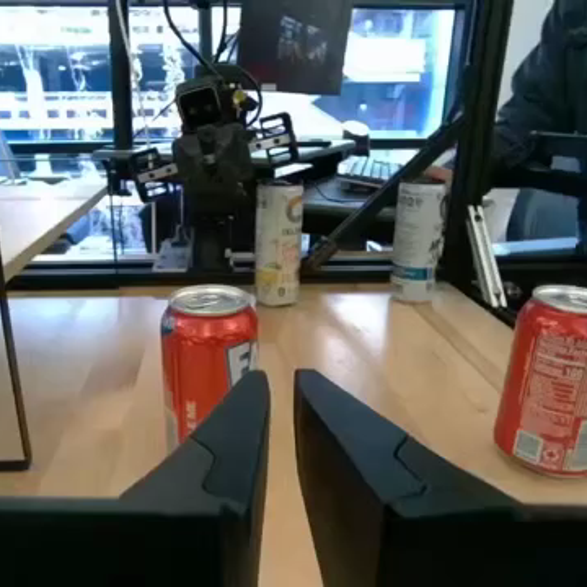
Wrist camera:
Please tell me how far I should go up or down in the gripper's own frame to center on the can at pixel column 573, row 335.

Down: 7.6 centimetres.

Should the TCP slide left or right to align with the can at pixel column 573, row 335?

Right.

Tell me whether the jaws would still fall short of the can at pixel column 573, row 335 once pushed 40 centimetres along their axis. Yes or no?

No.

